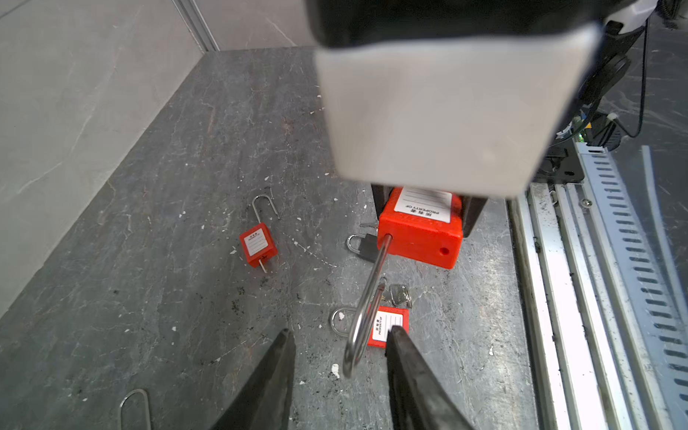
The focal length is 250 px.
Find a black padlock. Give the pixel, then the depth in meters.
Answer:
(365, 247), 0.329 meters

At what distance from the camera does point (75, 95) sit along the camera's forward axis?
43.8 centimetres

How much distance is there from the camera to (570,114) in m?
0.329

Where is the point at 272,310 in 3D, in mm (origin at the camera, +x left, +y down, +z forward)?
(91, 112, 319)

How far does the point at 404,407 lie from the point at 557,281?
0.314 meters

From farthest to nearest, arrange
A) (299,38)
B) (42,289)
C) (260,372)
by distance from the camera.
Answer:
(299,38)
(42,289)
(260,372)

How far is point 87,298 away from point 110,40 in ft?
1.537

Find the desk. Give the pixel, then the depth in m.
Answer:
(157, 262), 0.377 m

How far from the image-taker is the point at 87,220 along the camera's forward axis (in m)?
0.438

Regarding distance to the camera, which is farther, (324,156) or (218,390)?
(324,156)

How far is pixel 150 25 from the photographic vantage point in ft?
1.805

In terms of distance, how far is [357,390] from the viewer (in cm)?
26.8

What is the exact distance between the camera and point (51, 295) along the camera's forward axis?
0.374 m

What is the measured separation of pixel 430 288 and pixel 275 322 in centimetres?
19.2

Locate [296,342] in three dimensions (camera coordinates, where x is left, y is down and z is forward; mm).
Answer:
(56, 139, 297)

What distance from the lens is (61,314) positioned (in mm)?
357

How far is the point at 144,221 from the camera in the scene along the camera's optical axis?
1.368ft

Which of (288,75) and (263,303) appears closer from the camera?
(263,303)

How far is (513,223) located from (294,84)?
0.484 m
